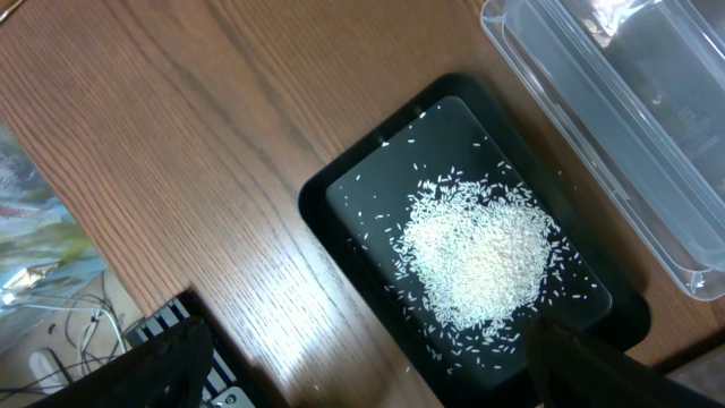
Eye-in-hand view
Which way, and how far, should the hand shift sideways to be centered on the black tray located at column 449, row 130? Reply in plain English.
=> Just about 7.8cm to the right.
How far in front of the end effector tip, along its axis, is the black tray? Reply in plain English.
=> 26.7cm in the pointing direction.
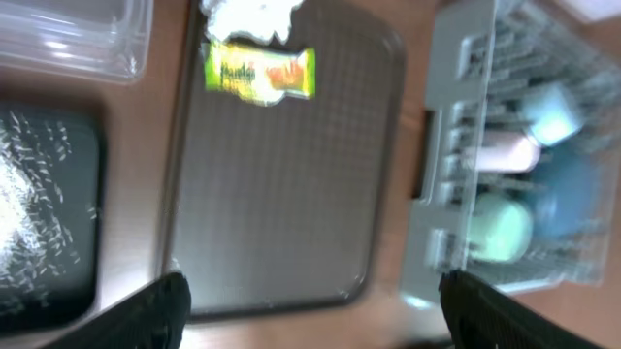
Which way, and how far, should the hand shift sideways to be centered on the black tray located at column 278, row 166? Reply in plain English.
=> Just about 4.2cm to the left.
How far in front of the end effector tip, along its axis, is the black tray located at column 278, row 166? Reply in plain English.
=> 28.6cm in the pointing direction.
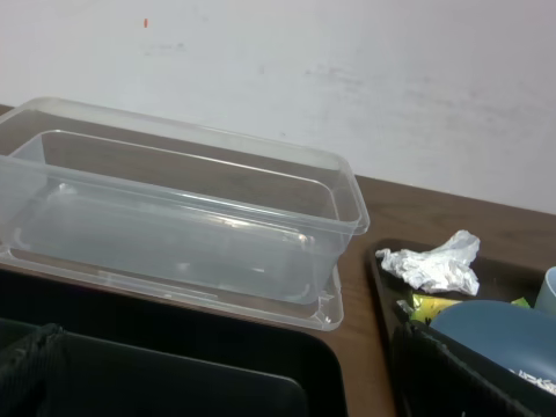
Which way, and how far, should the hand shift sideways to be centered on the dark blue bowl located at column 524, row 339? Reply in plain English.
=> Just about 24.5cm to the right.
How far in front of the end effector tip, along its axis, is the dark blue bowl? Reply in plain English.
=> 15.9cm in the pointing direction.
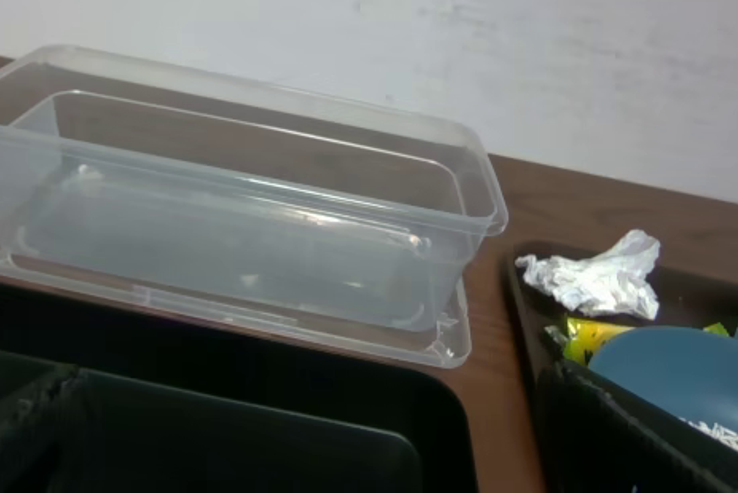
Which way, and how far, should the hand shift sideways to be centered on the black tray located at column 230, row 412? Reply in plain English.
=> Just about 4.3cm to the left.
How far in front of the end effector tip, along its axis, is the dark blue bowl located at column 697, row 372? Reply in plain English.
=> 16.3cm in the pointing direction.
